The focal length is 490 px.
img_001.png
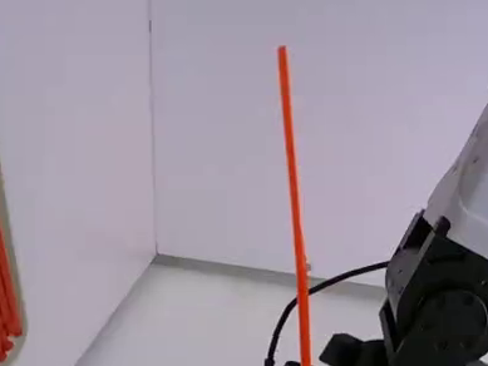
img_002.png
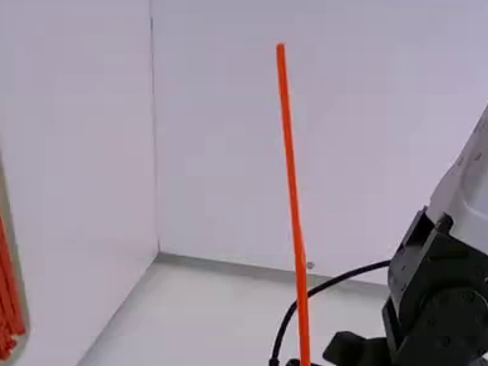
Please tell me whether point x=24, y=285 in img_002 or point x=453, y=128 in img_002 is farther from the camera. Between point x=453, y=128 in img_002 and point x=24, y=285 in img_002, the one that lies farther from the camera is point x=453, y=128 in img_002.
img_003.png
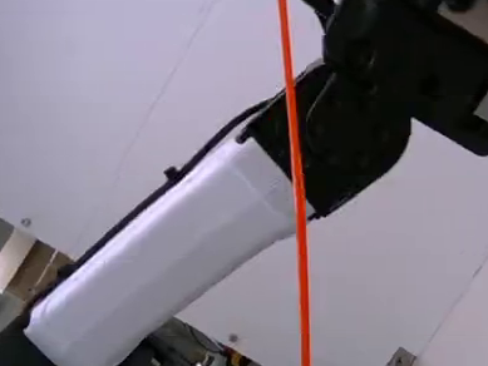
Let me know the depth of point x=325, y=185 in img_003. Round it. Point x=325, y=185 in img_003 sits 22 cm from the camera.
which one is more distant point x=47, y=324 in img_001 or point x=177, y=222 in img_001 Between point x=47, y=324 in img_001 and point x=177, y=222 in img_001, the more distant from the lens is point x=177, y=222 in img_001.
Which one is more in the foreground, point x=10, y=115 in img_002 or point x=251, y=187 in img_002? Of point x=10, y=115 in img_002 and point x=251, y=187 in img_002, the one in front from the camera's view is point x=10, y=115 in img_002.
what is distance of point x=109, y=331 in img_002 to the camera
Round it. Point x=109, y=331 in img_002 is at a depth of 81 cm.
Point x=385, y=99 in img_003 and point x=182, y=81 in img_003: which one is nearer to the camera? Looking at point x=385, y=99 in img_003 and point x=182, y=81 in img_003, the camera sits closer to point x=385, y=99 in img_003.
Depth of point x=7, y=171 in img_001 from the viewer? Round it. Measured from the camera, point x=7, y=171 in img_001 is 52 cm away.
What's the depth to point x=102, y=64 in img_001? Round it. The camera is separated from point x=102, y=64 in img_001 by 69 cm.
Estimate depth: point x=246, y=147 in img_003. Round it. From where the picture was taken, point x=246, y=147 in img_003 is about 23 cm away.
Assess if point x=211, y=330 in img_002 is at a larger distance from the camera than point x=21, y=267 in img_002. Yes.
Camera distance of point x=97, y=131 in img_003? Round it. Looking through the camera, point x=97, y=131 in img_003 is about 81 cm away.
